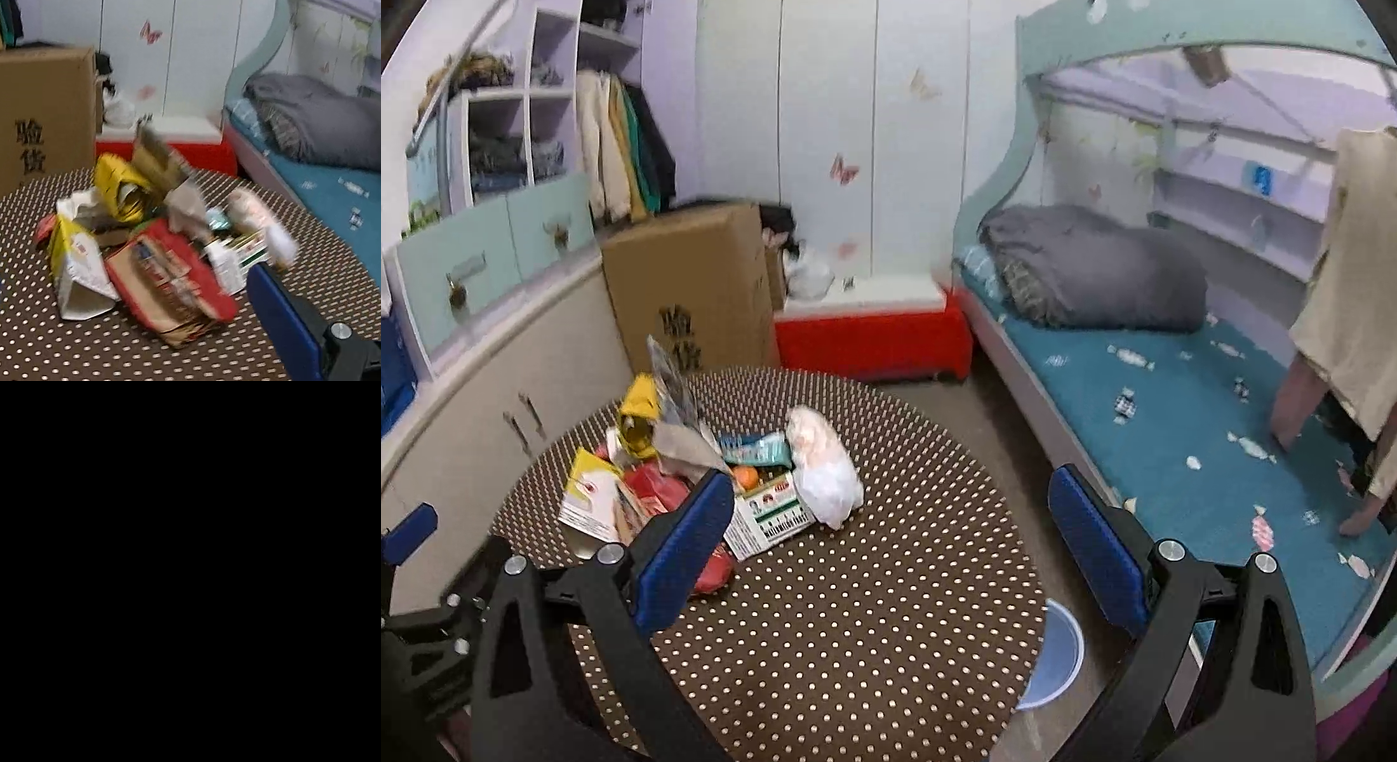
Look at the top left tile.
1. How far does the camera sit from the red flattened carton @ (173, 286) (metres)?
0.244
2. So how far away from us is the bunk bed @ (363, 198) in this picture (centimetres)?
118.9
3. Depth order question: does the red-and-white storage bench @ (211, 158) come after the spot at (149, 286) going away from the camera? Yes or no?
yes
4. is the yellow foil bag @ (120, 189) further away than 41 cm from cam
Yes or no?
no
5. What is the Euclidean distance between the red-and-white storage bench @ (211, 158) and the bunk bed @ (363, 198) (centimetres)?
82.1
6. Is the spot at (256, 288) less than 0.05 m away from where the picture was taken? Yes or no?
no
